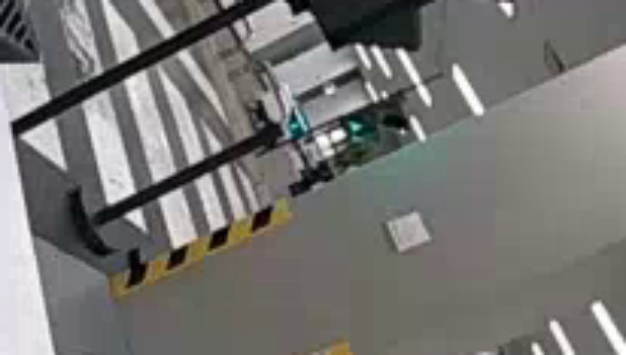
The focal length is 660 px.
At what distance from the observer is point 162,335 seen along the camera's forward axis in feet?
8.18

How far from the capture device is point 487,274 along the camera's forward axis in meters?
2.29

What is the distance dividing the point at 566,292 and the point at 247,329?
1211mm

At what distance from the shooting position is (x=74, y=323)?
220.5 centimetres

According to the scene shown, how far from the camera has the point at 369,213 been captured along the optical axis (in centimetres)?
250.3

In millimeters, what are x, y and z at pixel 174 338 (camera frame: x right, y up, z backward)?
(-534, -621, -2477)

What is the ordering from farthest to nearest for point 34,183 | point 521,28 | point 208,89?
point 208,89, point 521,28, point 34,183

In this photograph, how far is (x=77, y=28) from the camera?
3.99 metres

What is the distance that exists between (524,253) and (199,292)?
1210 millimetres

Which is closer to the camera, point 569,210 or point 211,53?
point 569,210

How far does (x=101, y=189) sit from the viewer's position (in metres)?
3.08

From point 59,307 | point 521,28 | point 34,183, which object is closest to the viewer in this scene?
point 59,307

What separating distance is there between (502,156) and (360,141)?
5.31 metres

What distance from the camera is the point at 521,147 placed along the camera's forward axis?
2468 mm

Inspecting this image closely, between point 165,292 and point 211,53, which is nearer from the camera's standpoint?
point 165,292

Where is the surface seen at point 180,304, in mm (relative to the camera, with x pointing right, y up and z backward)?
(-520, -501, -2532)

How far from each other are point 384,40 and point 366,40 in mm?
71

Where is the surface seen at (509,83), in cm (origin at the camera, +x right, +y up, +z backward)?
(168.6, 80.6, -589.9)

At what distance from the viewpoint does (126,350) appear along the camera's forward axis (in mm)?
2485

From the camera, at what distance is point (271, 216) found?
260.9 cm

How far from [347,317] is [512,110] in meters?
0.99

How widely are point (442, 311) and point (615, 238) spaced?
0.61 metres

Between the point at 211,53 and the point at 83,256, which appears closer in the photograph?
the point at 83,256
